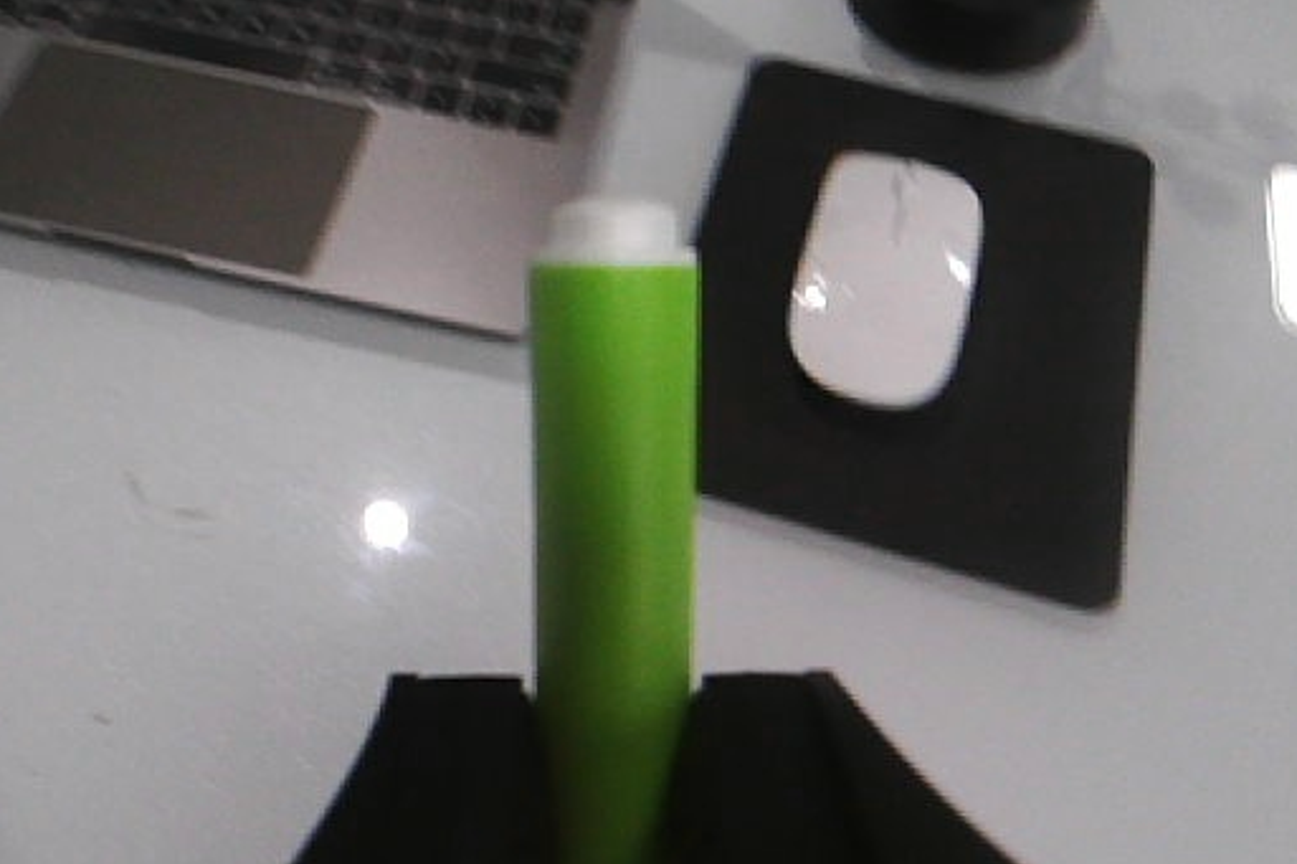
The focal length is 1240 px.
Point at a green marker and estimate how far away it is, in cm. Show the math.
Pixel: (614, 274)
Endpoints: (538, 635), (690, 635)
Size in pixels = 690 - 538 = 152 px
Actual size: about 1.3 cm
Distance from the camera = focal length * actual size / size in pixels = 1240 * 1.3 / 152 = 10.6 cm
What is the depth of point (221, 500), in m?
0.403
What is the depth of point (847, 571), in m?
0.400
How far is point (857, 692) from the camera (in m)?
0.378
